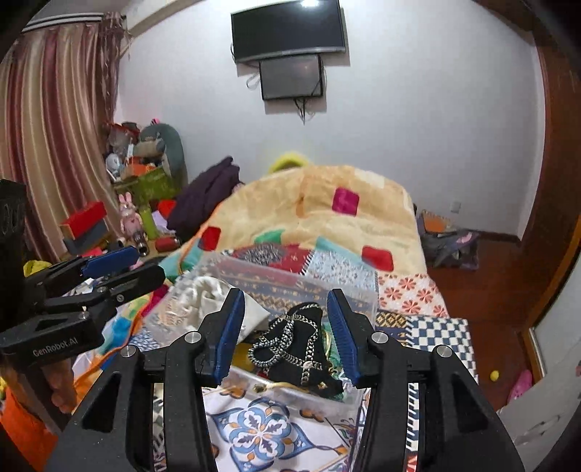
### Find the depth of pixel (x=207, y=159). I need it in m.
That's 1.662 meters.

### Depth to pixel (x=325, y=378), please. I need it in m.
Its depth is about 0.184 meters.

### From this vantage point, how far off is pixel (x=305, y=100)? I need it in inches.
Around 49.6 inches.

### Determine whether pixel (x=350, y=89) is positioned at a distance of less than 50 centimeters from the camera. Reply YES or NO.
NO

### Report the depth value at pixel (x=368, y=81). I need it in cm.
Estimated at 108.2 centimeters.

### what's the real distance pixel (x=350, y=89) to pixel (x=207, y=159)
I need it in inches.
47.3 inches or so.

